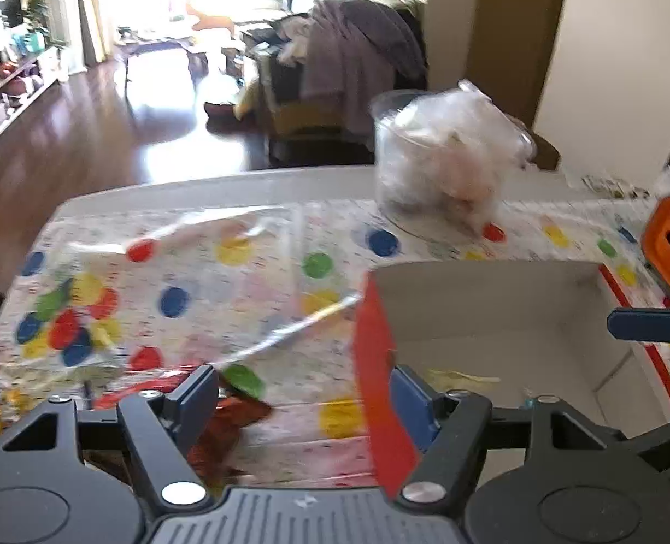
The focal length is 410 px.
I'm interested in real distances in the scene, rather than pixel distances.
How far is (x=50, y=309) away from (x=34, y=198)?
207.8 centimetres

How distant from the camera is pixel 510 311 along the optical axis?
16.68 inches

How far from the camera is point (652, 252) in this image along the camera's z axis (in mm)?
548

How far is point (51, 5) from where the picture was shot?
279.4cm

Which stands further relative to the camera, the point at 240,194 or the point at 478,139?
the point at 240,194

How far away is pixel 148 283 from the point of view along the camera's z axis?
46.1 centimetres

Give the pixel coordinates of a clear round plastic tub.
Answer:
(441, 157)

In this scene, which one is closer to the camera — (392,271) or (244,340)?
(392,271)

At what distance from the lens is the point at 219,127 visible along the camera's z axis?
2.517 metres

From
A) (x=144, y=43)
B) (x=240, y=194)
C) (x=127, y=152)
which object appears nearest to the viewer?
(x=240, y=194)

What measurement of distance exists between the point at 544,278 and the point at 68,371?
51.5 cm

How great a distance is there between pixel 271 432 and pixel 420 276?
19.5 centimetres

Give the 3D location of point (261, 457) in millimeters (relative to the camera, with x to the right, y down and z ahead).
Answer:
(-62, 161, 326)

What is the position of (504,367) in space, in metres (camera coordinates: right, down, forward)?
(0.187, 0.104, 0.414)

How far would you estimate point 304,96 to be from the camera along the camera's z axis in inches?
71.68

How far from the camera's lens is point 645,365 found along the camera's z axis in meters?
0.312

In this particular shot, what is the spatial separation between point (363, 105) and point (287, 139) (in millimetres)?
455

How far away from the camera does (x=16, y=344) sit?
369mm
